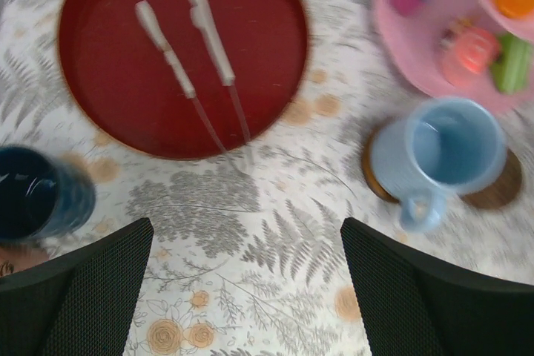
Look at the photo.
On the image's horizontal axis, does the red tray @ column 123, row 85 fall left or right of the light-blue cup @ column 437, row 148?
a: right b: left
b

Along the horizontal axis of the image, is the light-blue cup @ column 437, row 148 left or right of the dark-blue cup @ column 27, row 196?
a: left b: right
b

Which direction, right or left, gets the red tray @ column 123, row 85 over to the brown saucer @ column 490, row 199?
a: right b: left
a

If the robot picked up the red tray @ column 123, row 85 and carried it over to the dark-blue cup @ column 27, row 196, would it move up or down in the image?
a: up b: down
b

